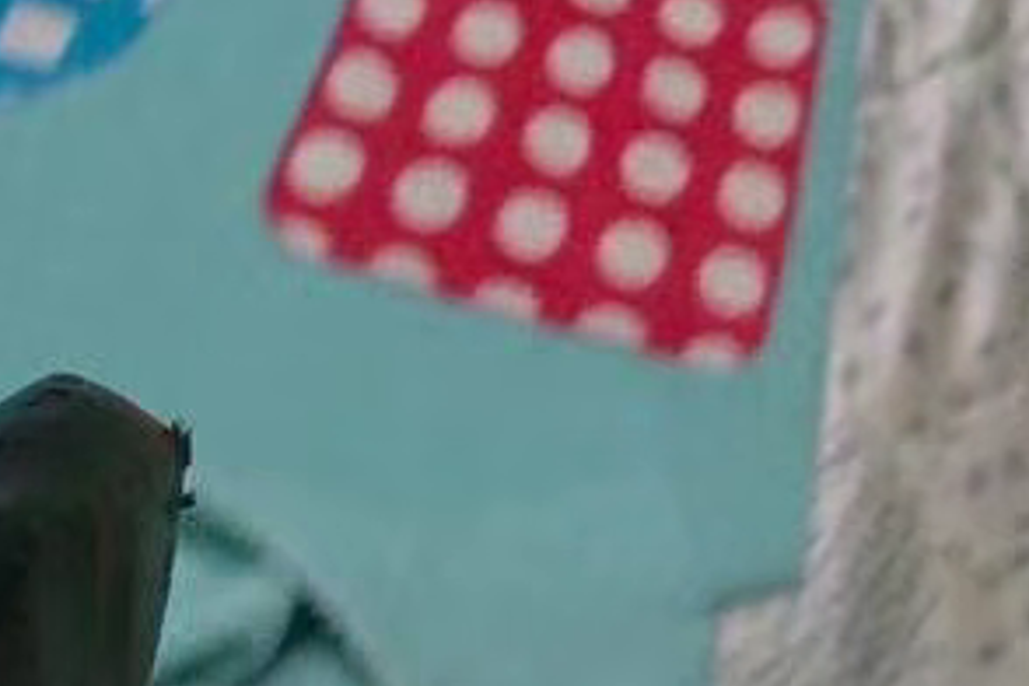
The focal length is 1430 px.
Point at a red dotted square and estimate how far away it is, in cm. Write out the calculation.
Position in the image: (551, 131)
Opposite edges: (330, 49), (794, 182)
Size in pixels = √((794 − 330)² + (182 − 49)²) = 483 px
True size ≈ 13.2 cm
Depth = focal length × true size ÷ size in pixels = 1430 × 13.2 ÷ 483 = 39.1 cm
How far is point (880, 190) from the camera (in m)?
0.403
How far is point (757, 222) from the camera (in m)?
0.388
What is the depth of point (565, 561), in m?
0.327
